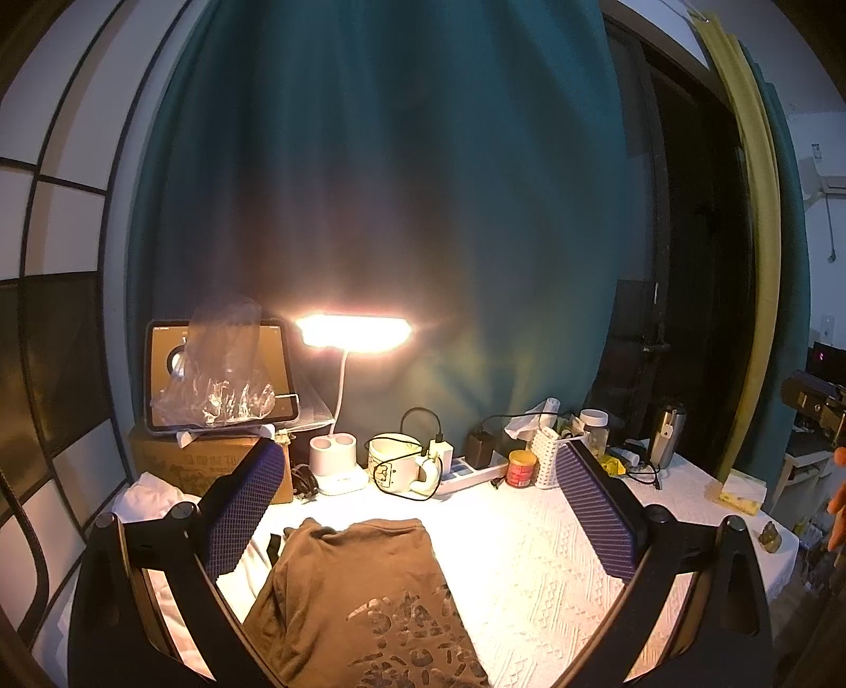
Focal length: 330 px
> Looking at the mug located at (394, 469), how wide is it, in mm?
It measures about 126 mm.
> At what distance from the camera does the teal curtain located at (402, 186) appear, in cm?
Maybe 48.8 cm.
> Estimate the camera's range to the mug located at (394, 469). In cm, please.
Estimated at 54.9 cm.
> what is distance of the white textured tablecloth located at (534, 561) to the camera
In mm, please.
It's 392 mm away.
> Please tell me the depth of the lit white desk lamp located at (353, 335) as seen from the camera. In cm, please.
44.7 cm.
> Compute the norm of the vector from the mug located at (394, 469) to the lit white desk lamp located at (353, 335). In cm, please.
Approximately 25.5 cm.
